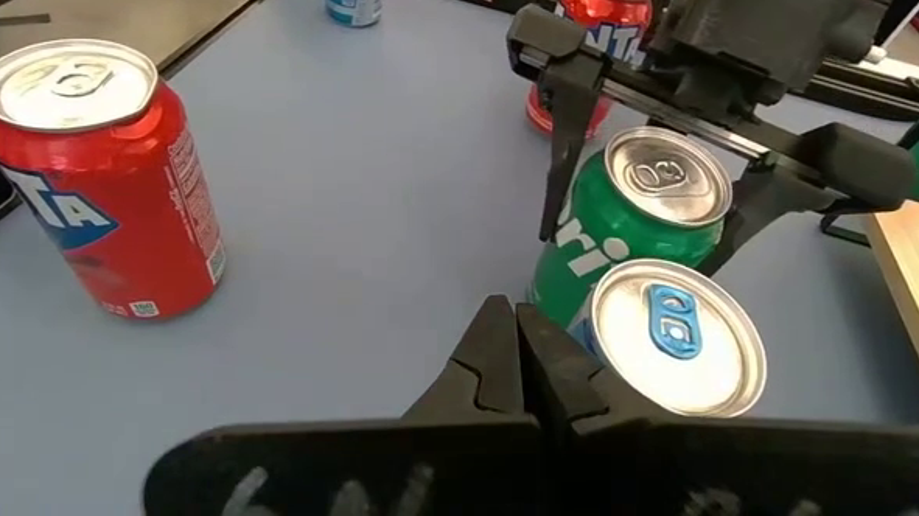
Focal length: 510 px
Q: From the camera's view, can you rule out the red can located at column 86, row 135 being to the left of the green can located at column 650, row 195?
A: no
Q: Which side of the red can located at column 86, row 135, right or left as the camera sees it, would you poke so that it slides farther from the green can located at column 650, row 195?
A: right
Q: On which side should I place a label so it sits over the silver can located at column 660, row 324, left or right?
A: right
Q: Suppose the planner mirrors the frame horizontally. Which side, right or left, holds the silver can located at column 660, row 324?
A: left
